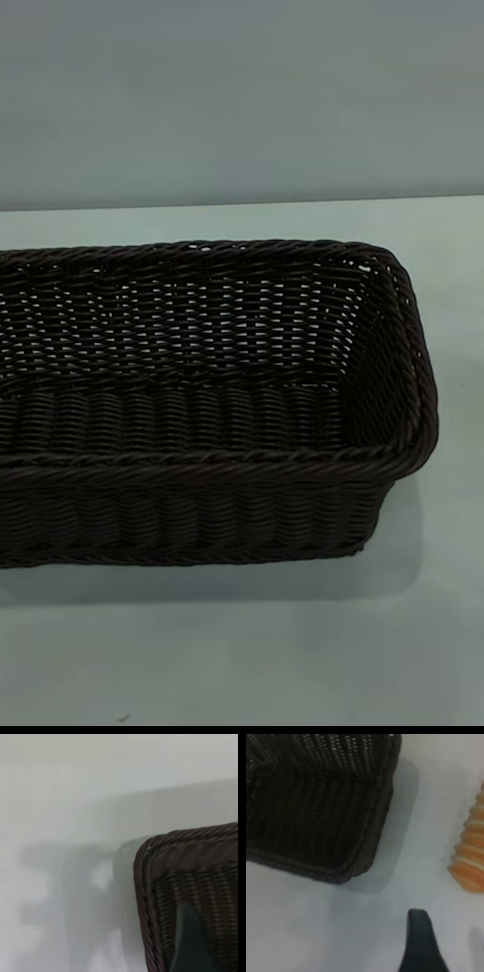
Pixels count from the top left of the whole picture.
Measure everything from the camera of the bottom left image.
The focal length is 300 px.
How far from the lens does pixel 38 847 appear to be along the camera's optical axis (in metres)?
0.386

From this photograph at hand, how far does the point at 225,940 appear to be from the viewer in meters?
0.382

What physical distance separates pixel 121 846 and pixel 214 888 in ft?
0.430

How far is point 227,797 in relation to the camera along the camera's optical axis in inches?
16.70

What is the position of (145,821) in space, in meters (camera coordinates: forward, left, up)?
(0.407, -0.036, 0.043)

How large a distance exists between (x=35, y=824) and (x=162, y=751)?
19.7 centimetres

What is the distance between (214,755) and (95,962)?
32.2cm

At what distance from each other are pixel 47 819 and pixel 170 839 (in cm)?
17.5

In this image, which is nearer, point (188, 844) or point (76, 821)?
point (188, 844)

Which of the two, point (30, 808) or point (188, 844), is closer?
point (188, 844)

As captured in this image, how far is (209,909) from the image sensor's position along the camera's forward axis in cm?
38.3

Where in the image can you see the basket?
(215, 883)

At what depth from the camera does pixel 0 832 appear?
0.382 meters

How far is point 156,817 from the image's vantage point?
0.409 meters

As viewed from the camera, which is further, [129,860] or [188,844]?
[129,860]

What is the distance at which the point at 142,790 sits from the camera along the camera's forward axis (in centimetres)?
41.0

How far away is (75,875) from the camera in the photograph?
1.276ft

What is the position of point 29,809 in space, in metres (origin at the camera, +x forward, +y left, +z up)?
(0.389, 0.112, 0.055)
